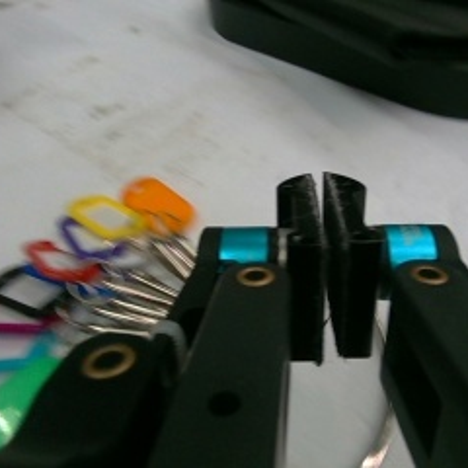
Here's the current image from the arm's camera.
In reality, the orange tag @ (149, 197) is 20 mm wide.
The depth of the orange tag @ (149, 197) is 209 mm.
